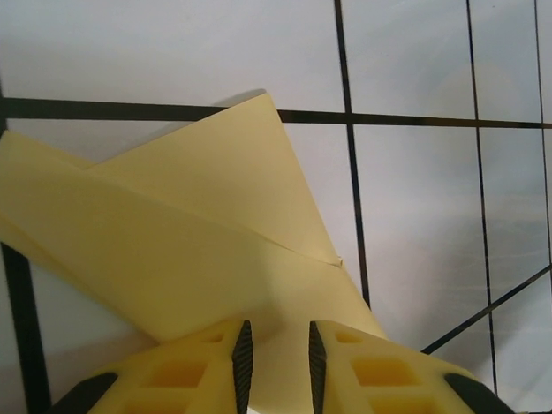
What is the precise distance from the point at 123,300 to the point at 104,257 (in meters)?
0.011

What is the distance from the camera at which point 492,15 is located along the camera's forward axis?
0.196m

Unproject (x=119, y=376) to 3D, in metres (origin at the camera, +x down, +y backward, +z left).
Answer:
(0.031, -0.063, 0.029)

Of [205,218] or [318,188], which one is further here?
[318,188]

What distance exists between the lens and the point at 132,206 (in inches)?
3.10

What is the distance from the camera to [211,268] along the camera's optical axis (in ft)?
0.294

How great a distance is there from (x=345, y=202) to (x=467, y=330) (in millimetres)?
109

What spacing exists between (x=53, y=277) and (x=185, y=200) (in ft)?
0.106

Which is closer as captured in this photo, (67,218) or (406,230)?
(67,218)

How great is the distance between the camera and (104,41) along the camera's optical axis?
7.7 centimetres

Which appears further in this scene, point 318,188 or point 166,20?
point 318,188

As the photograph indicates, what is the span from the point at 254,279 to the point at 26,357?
0.053m

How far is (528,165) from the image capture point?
8.87 inches

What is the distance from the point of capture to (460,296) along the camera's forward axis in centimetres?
17.0

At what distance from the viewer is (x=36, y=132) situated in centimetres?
6.9

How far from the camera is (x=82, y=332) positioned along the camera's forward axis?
74mm

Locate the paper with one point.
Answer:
(189, 234)

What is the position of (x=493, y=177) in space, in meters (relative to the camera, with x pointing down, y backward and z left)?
(-0.016, -0.194, -0.121)
